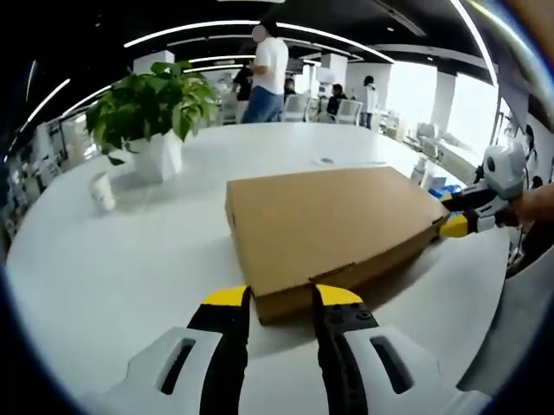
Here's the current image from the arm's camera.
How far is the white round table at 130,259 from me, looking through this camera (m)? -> 0.208 m.
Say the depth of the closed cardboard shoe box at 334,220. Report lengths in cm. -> 16.9 cm.
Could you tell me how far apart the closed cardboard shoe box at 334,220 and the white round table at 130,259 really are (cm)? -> 30.4 cm.
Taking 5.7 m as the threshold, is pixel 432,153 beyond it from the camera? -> No.
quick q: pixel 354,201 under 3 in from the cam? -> No.
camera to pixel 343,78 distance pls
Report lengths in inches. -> 203.4 in.
